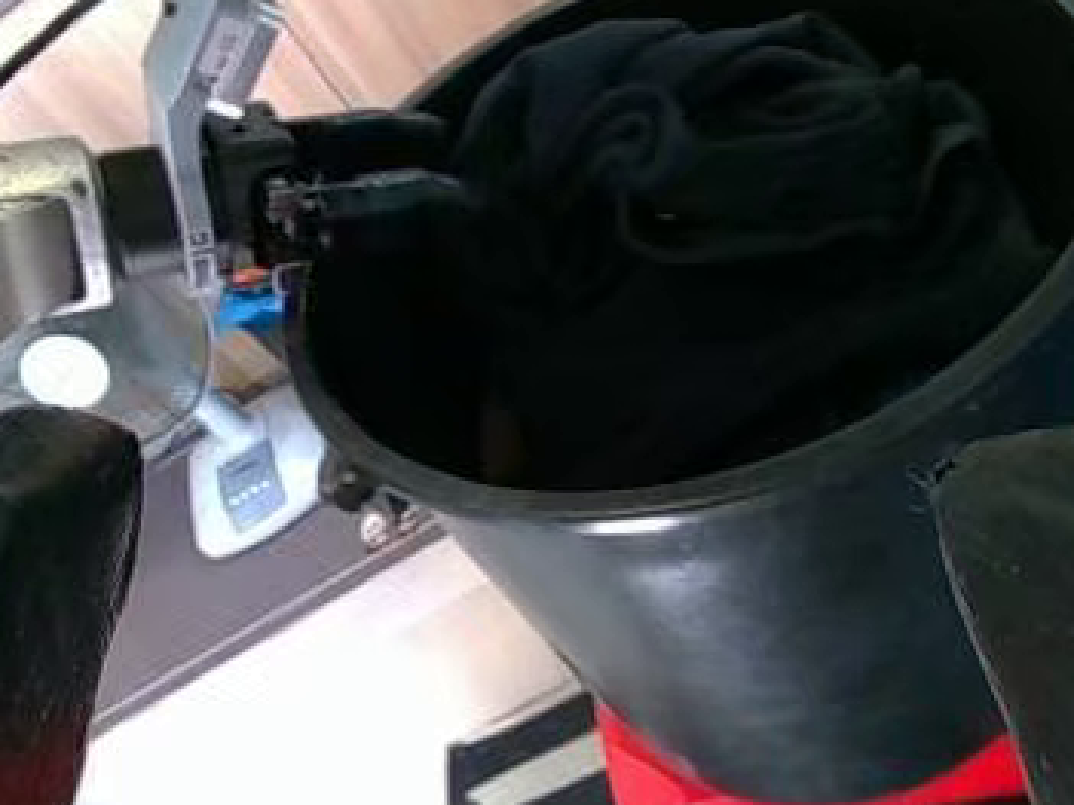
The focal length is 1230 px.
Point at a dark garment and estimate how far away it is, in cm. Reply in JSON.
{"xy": [748, 231], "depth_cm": 42.9}
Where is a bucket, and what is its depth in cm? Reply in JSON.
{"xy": [754, 610], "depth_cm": 38.0}
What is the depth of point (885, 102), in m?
0.429
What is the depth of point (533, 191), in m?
0.456
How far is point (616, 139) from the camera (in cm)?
43.8
